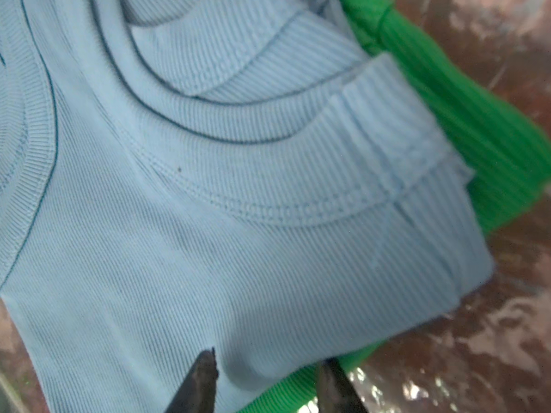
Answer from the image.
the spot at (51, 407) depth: 14 centimetres.
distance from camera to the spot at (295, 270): 8 centimetres.
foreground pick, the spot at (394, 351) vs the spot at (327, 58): The spot at (327, 58).
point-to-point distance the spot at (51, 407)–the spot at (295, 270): 13 centimetres.
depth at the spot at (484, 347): 9 centimetres.
